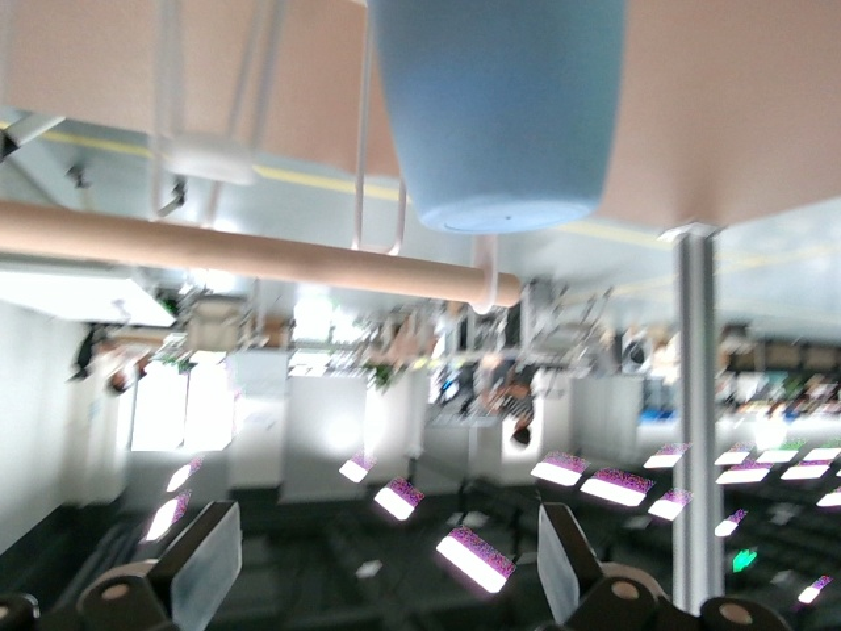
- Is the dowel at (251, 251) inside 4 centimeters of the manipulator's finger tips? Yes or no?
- No.
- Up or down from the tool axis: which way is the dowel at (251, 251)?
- Up.
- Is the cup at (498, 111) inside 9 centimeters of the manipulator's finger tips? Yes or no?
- No.
